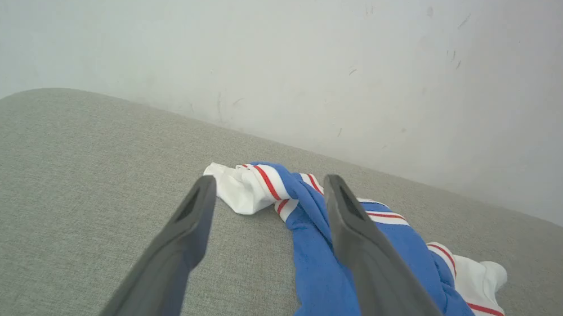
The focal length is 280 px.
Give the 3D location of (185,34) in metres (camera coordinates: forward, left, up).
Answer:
(0.504, 0.179, 0.230)

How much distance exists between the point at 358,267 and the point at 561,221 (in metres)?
0.96

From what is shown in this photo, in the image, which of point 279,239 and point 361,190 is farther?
point 361,190

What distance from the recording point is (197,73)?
54.7 centimetres

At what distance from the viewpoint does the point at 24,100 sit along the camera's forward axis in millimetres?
383

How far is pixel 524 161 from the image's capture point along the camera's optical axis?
0.61 meters

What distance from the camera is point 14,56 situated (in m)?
0.54

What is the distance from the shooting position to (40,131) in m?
0.32

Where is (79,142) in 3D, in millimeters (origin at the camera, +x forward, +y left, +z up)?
(321, 237, 18)

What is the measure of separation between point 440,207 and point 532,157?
363 mm

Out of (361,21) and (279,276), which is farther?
(361,21)

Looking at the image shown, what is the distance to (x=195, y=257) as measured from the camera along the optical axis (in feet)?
0.26

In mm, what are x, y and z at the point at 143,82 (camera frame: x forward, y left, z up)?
(565, 285, 154)

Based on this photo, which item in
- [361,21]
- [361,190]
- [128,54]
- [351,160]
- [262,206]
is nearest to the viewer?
[262,206]

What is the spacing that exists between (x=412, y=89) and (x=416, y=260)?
1.289ft

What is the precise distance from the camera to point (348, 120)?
585 millimetres

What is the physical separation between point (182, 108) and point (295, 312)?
48.7 cm

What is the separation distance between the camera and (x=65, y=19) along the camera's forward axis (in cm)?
49.8

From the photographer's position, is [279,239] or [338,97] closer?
[279,239]

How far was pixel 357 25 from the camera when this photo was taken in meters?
0.48

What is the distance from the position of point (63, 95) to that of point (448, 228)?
23.52 inches

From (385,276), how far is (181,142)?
0.35m

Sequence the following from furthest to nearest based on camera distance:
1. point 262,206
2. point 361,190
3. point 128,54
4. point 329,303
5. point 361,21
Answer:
point 128,54 > point 361,21 > point 361,190 > point 262,206 > point 329,303
